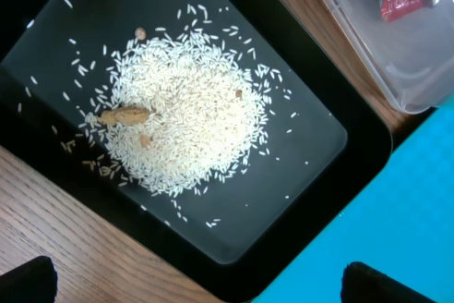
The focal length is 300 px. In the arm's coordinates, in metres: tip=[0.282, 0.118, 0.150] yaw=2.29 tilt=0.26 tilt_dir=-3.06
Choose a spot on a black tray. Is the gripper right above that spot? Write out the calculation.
Black tray: pixel (222, 258)
Going straight down, the gripper lands at: (168, 163)
Error right in the image: about 0.048 m
Error up in the image: about -0.092 m
Image right, in the arm's axes = (cos(yaw), sin(yaw)) = (cos(2.29), sin(2.29)) = (-0.659, 0.752)
Image up, in the arm's axes = (-sin(yaw), cos(yaw)) = (-0.752, -0.659)
Move = error right * image right + error up * image up = 0.048 * (-0.659, 0.752) + (-0.092) * (-0.752, -0.659) = (0.038, 0.097) m
New position = tip + move = (0.282, 0.118) + (0.038, 0.097) = (0.320, 0.215) m
Length of the move = sqrt(0.038^2 + 0.097^2) = 0.104 m
Lined up (within 0.02 m)? 0.104 >= 0.02, so no
